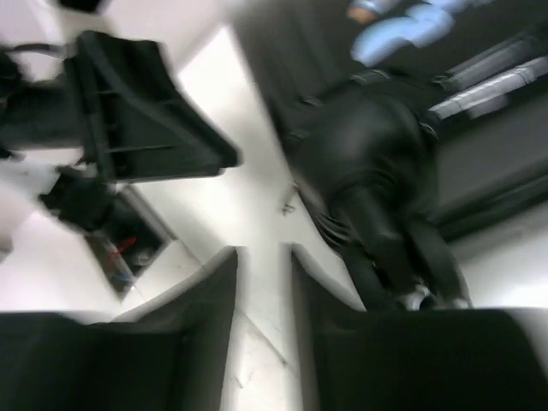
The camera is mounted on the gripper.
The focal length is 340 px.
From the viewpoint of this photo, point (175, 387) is 0.06 m away.
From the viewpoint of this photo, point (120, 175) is 0.24 m away.
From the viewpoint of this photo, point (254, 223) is 0.47 m away.
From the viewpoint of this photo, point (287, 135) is 0.21 m away.
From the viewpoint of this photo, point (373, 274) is 0.17 m away.
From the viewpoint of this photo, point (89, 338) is 0.04 m away.
